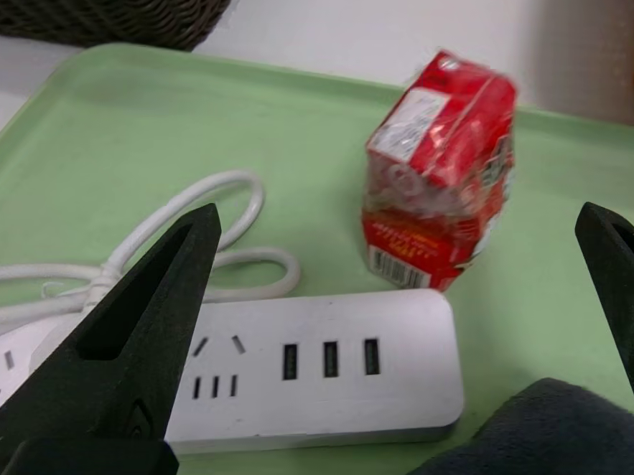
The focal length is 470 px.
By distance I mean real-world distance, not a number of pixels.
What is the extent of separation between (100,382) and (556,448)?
135 millimetres

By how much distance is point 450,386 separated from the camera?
0.15 meters

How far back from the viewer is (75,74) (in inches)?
11.59

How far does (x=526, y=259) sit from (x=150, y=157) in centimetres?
20.0

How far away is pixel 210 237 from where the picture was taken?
0.12 meters

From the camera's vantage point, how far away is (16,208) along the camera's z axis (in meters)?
0.26

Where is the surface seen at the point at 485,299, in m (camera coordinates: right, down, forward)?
(0.073, 0.027, 0.195)

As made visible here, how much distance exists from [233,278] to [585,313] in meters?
0.15

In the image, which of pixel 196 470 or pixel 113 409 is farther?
pixel 196 470

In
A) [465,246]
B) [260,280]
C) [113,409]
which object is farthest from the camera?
[260,280]

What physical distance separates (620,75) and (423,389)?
0.731 feet

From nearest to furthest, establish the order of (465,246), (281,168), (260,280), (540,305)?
(465,246), (540,305), (260,280), (281,168)

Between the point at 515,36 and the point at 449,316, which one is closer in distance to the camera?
the point at 449,316

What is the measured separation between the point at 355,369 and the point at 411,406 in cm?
2.2

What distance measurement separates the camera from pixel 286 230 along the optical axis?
0.23 m

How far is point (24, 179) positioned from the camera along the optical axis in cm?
26.5

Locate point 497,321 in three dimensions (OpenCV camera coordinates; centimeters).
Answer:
(7.6, 3.5, 18.9)

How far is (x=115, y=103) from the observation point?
28.6 centimetres

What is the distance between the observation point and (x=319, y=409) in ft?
0.50

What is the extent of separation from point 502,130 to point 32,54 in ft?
1.06

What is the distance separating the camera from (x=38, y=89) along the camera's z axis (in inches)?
11.22

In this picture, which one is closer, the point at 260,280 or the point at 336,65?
the point at 260,280

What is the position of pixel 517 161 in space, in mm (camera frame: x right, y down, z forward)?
(102, -39, 228)
